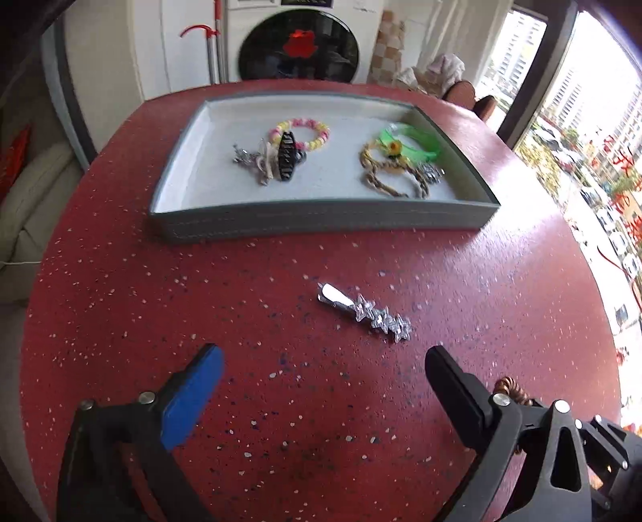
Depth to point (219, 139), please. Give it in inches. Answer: 9.1 inches
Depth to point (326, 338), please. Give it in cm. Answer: 14.5 centimetres
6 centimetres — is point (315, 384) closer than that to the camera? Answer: no
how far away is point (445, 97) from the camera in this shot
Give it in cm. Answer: 58.5 centimetres
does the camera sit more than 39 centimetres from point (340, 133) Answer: no
